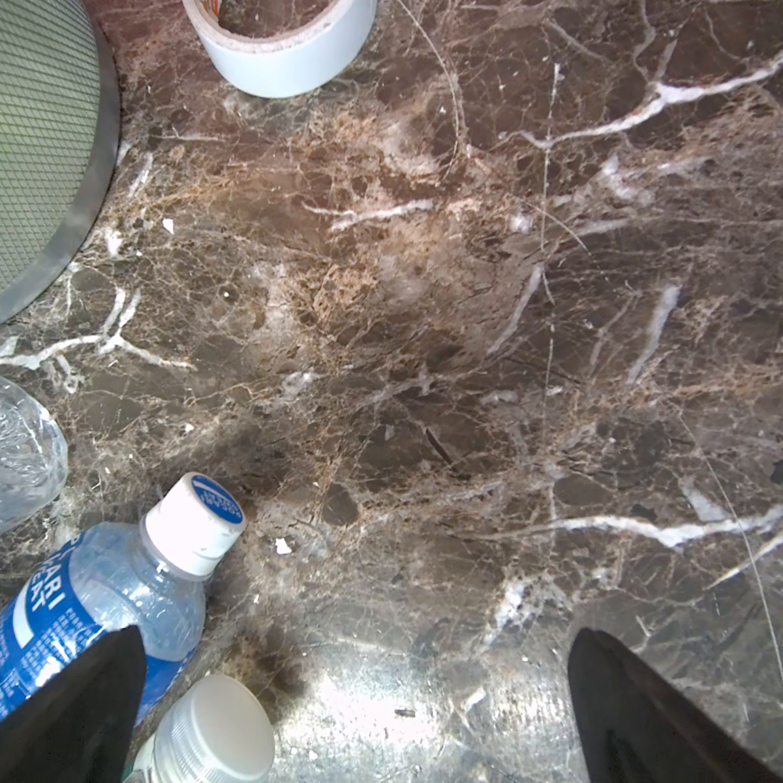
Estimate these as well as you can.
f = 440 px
(1) If I tell you to grab whichever is farther left in the image, which do you take, the white-labelled bottle @ 125,575 or the white tape roll?
Solution: the white-labelled bottle
(2) Is it wrong to say the white tape roll isn't to the left of the white-labelled bottle @ 125,575?
Solution: no
(3) Cropping in from just one edge, from which edge, top or bottom, would the white tape roll survive longer than the white-labelled bottle @ 125,575?
Solution: bottom
(4) Which way must the camera pan, left or right, for the white cap @ 195,523 to leave the frame without ever passing the middle?
Solution: right
